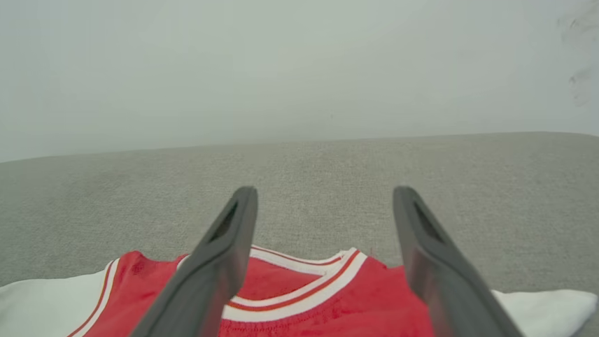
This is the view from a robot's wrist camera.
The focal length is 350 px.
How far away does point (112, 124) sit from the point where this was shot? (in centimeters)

77.2

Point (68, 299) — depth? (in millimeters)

298

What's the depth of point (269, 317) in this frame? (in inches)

9.2

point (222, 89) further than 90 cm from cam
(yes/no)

no

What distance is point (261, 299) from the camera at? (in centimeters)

25.3

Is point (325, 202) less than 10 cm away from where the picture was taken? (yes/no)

no

